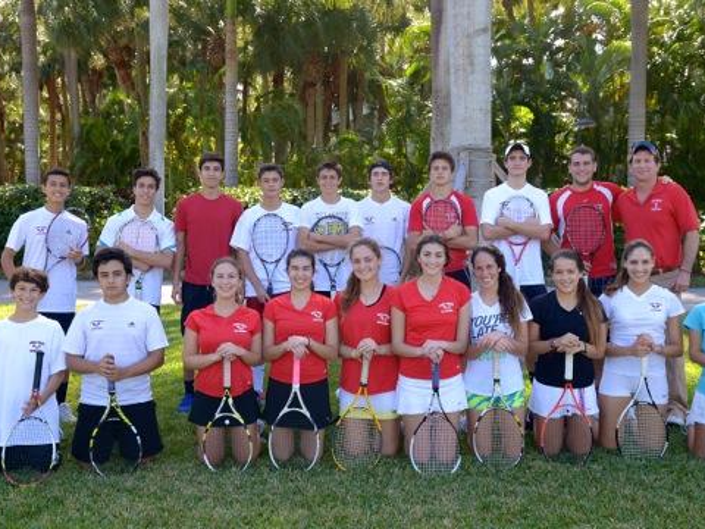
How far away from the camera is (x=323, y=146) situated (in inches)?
1258

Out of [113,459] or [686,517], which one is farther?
[113,459]

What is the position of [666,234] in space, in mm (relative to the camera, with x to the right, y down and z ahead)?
(2505, -241, 6690)

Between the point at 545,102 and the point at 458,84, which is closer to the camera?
the point at 458,84

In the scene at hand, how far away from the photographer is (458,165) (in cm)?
792

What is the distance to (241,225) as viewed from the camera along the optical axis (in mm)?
6968

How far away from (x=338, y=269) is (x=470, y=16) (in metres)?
2.76

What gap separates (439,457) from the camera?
18.6ft

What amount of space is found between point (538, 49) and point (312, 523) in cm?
2311

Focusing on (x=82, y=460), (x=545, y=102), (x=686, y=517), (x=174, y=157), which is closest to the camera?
(x=686, y=517)

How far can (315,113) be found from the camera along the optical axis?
33636 millimetres

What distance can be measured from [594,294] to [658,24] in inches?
791

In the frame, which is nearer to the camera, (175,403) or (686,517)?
(686,517)

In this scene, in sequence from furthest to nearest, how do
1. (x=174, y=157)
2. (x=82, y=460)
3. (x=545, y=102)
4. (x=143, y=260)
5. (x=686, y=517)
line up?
1. (x=174, y=157)
2. (x=545, y=102)
3. (x=143, y=260)
4. (x=82, y=460)
5. (x=686, y=517)

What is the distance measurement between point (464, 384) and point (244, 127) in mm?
27107

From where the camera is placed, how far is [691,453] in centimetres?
601

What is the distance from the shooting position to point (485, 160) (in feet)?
26.0

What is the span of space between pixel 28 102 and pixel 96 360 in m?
16.9

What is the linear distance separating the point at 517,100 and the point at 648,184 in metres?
19.2

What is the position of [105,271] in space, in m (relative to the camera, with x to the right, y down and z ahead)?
(-1.71, 0.05, 5.83)

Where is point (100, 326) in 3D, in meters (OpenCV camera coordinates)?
(-1.76, 0.44, 5.88)

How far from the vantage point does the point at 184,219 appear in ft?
23.7

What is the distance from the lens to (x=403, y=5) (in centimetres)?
2797
